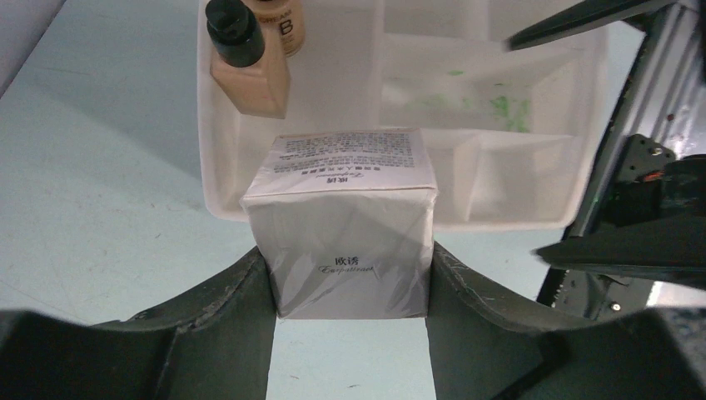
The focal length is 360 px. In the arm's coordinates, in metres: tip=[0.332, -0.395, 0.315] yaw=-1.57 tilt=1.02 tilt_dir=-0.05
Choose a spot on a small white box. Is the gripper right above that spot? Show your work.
Small white box: at (339, 199)
Going straight down, the gripper lands at: (351, 244)
Offset right in the image ≈ -0.007 m
Offset up in the image ≈ 0.012 m
Image right, in the arm's axes = (cos(yaw), sin(yaw)) = (cos(-1.57), sin(-1.57)) = (0.001, -1.000)
Image up, in the arm's axes = (-sin(yaw), cos(yaw)) = (1.000, 0.001)
Move = offset right * image right + offset up * image up = -0.007 * (0.001, -1.000) + 0.012 * (1.000, 0.001) = (0.012, 0.007) m
Goal = tip + move = (0.332, -0.395) + (0.012, 0.007) = (0.344, -0.388) m
Distance to move = sqrt(0.012^2 + 0.007^2) = 0.014 m
Lined up (within 0.02 m)? 0.014 < 0.02, so yes
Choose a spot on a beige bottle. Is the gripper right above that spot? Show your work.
Beige bottle: at (248, 62)
Going straight down, the gripper lands at: (351, 244)
Offset right in the image ≈ -0.049 m
Offset up in the image ≈ 0.089 m
Image right, in the arm's axes = (cos(yaw), sin(yaw)) = (cos(-1.57), sin(-1.57)) = (0.001, -1.000)
Image up, in the arm's axes = (-sin(yaw), cos(yaw)) = (1.000, 0.001)
Move = offset right * image right + offset up * image up = -0.049 * (0.001, -1.000) + 0.089 * (1.000, 0.001) = (0.089, 0.049) m
Goal = tip + move = (0.332, -0.395) + (0.089, 0.049) = (0.421, -0.346) m
Distance to move = sqrt(0.089^2 + 0.049^2) = 0.102 m
Lined up (within 0.02 m)? 0.102 >= 0.02, so no
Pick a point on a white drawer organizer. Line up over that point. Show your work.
White drawer organizer: at (403, 62)
Going straight down, the gripper lands at: (351, 244)
Offset right in the image ≈ 0.039 m
Offset up in the image ≈ 0.119 m
Image right, in the arm's axes = (cos(yaw), sin(yaw)) = (cos(-1.57), sin(-1.57)) = (0.001, -1.000)
Image up, in the arm's axes = (-sin(yaw), cos(yaw)) = (1.000, 0.001)
Move = offset right * image right + offset up * image up = 0.039 * (0.001, -1.000) + 0.119 * (1.000, 0.001) = (0.119, -0.039) m
Goal = tip + move = (0.332, -0.395) + (0.119, -0.039) = (0.451, -0.434) m
Distance to move = sqrt(0.119^2 + (-0.039)^2) = 0.125 m
Lined up before moving (within 0.02 m)? 0.125 >= 0.02, so no
